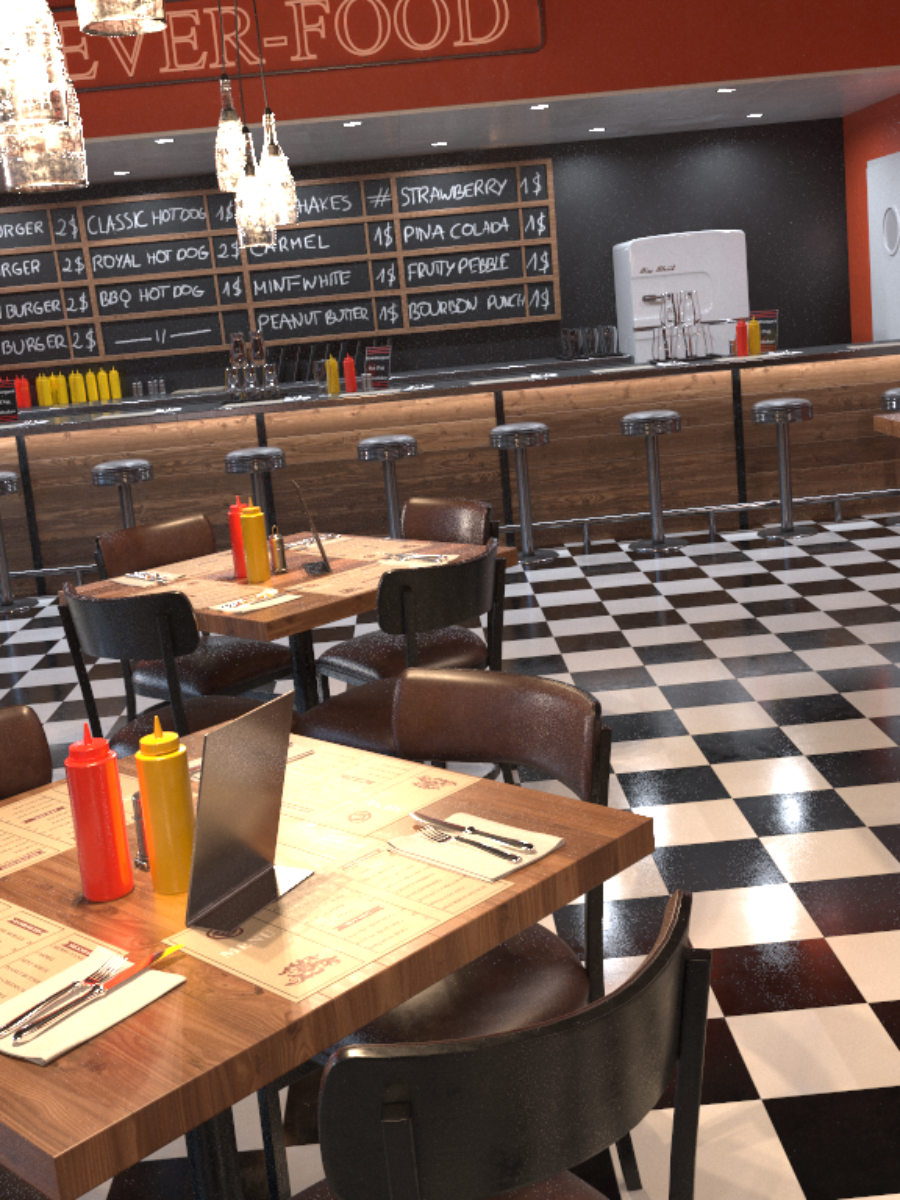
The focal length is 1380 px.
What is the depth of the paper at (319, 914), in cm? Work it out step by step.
Edge pixels: (172, 941), (505, 883)
Real span ≈ 42.3 cm
Span in pixels = √((505 − 172)² + (941 − 883)²) = 338 px
Distance = focal length × real span / span in pixels = 1380 × 42.3 / 338 = 172.7 cm
